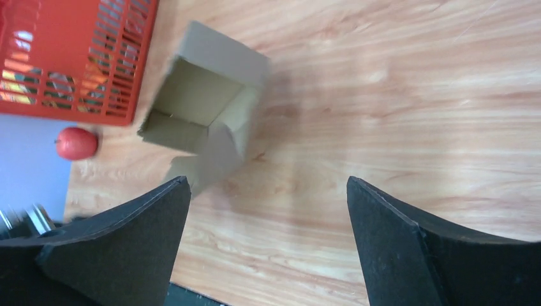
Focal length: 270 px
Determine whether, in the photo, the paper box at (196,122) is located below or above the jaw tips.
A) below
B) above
B) above
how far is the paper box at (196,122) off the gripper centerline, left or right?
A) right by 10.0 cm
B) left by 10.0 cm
B) left by 10.0 cm
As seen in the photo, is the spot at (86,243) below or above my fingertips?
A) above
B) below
B) below
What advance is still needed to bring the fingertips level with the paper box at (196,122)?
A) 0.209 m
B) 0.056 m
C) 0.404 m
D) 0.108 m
A) 0.209 m
